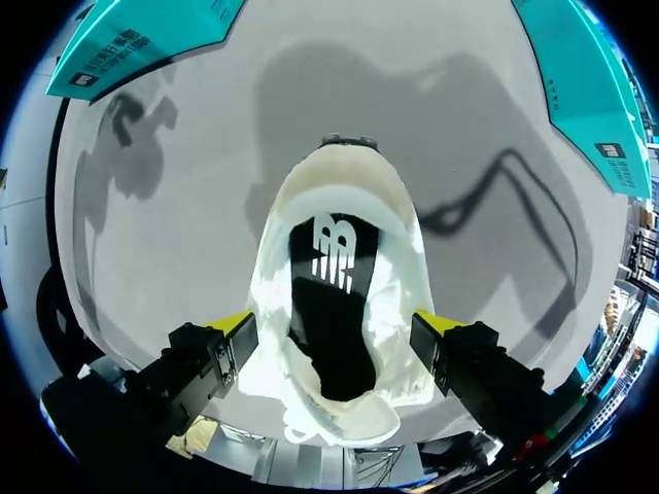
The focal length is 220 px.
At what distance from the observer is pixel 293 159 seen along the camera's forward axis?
175 mm

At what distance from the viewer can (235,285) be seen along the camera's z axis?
20.1 cm

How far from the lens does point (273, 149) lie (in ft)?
0.568

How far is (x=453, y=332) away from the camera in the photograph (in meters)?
0.072

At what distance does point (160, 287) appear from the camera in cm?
20.8

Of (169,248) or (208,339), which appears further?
(169,248)

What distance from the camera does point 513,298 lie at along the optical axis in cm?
19.8

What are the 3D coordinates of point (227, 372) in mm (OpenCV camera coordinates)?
(-44, 55, 69)

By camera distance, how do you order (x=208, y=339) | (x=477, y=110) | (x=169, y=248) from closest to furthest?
(x=208, y=339) → (x=477, y=110) → (x=169, y=248)

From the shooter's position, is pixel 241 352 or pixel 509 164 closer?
pixel 241 352

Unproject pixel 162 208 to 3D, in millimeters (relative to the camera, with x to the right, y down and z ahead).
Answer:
(-191, -32, 186)

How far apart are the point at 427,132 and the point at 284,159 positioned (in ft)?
0.420

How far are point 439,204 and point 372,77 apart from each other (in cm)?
13.0

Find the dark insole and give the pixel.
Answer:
(333, 297)

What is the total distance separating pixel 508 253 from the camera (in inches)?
7.33

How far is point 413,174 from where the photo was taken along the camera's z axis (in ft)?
0.572

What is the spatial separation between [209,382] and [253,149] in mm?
177

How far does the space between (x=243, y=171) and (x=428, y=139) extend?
0.167m
